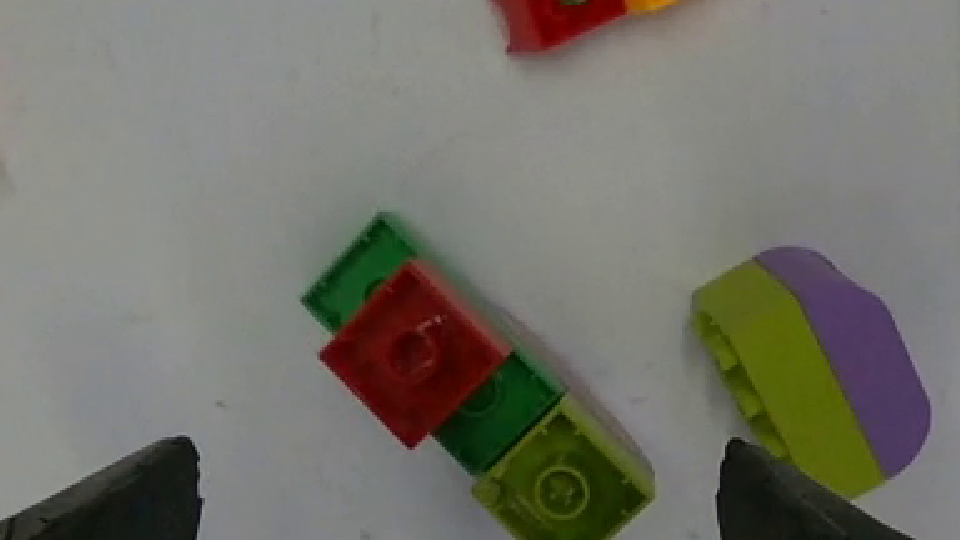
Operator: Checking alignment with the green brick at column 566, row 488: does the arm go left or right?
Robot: Right.
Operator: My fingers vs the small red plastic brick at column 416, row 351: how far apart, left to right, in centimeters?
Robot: Left 1.2 centimeters.
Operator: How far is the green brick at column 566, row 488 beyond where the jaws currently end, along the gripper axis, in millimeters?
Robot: 43 millimeters.
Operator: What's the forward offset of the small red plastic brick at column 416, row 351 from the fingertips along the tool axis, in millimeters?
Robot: 63 millimeters.
